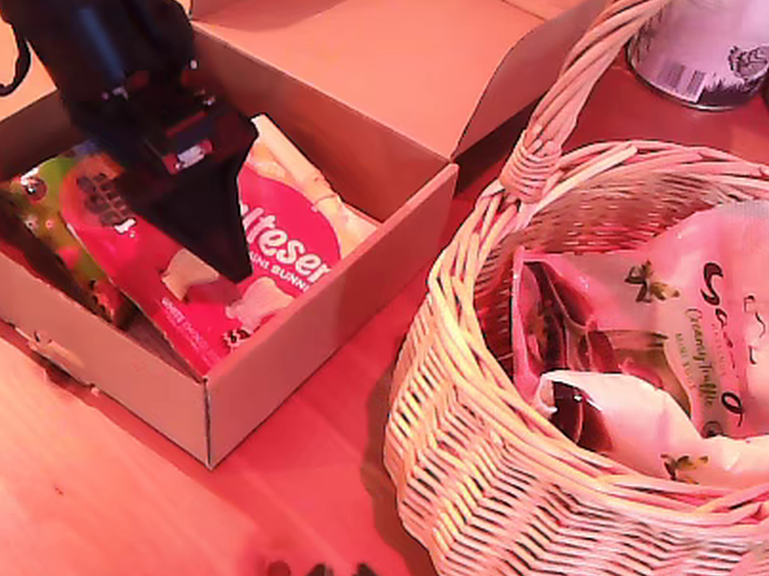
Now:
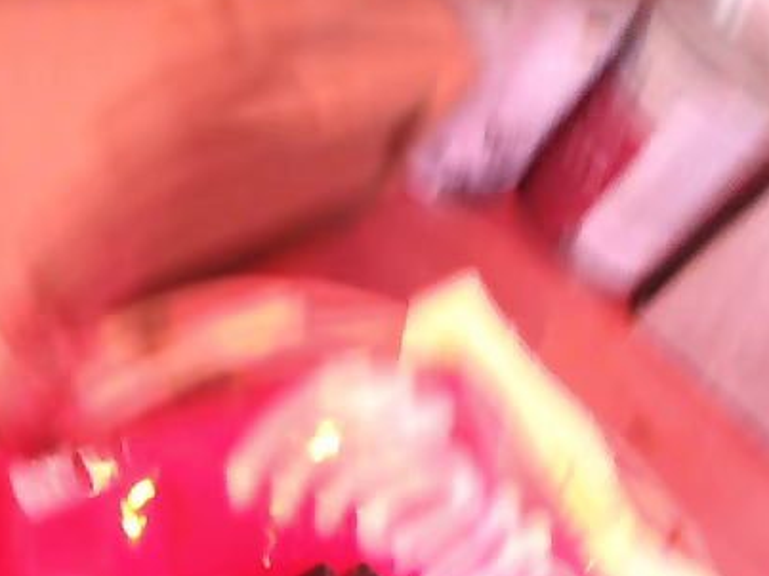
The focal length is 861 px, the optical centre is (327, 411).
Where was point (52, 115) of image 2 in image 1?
[451, 98]
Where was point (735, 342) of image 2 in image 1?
out of view
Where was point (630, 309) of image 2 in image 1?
out of view
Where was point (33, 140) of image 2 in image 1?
[446, 112]
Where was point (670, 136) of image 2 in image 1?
out of view
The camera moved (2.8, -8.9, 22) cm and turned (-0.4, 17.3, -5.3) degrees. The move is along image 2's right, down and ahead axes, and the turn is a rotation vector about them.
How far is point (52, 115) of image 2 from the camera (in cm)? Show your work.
In image 1: (451, 98)
Lens distortion: small
Corrected for the turn = (451, 98) rotated by (0.4, -17.3, 5.3) degrees = (218, 93)
Disparity in x = 218 - 52 = 166 px
Pixels from centre = 218 - 327 = -109 px
Depth = (focal length * move right - pixels from centre * move ahead) / disparity = (861 * 2.8 - (-109) * 22) / 166 = (2410.8 - (-2398)) / 166 = 4808.8 / 166 = 29.0 cm
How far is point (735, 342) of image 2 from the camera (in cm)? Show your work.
In image 1: out of view, so can't triangulate
Depth by eye ~ 42.4 cm
